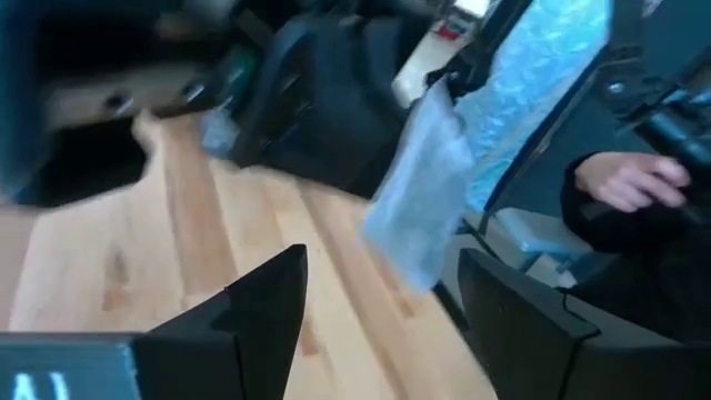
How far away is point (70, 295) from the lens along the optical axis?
9.11 inches

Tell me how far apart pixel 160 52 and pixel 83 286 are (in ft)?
0.718

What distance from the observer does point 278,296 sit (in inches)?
2.94

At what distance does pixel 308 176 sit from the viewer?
135 millimetres

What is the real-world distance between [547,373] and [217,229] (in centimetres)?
30.5

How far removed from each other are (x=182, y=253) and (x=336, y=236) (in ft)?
0.490

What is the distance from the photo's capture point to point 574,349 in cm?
6.1

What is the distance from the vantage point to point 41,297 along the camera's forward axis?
224mm

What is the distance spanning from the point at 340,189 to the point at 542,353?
0.087m

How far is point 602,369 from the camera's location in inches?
2.17

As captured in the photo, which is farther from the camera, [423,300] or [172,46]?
[423,300]

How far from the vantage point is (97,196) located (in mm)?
101

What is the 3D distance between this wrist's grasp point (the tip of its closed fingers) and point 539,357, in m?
0.048

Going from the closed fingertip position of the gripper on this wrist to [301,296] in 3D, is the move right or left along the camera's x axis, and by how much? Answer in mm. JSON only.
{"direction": "left", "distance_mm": 25}

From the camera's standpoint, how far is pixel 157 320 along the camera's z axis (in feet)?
0.786

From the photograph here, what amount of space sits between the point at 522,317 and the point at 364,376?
0.719 ft

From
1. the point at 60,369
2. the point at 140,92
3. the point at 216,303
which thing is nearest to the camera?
the point at 60,369

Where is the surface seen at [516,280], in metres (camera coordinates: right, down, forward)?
(0.037, 0.018, 0.083)

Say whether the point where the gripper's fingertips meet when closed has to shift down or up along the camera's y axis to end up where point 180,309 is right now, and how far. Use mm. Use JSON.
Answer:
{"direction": "down", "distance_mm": 55}

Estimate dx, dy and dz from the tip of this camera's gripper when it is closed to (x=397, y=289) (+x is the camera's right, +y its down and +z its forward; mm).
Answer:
(28, 64, 241)

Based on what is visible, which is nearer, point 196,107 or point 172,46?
point 172,46

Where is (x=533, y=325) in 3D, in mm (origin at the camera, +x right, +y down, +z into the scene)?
(35, 24, 71)

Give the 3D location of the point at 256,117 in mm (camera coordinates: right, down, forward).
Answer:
(-33, -28, 117)

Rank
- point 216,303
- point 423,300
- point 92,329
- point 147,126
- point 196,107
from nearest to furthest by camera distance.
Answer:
point 216,303 < point 196,107 < point 92,329 < point 423,300 < point 147,126

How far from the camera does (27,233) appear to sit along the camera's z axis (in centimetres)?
25.3

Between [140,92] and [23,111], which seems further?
[140,92]

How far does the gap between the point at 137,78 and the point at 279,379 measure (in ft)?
0.268
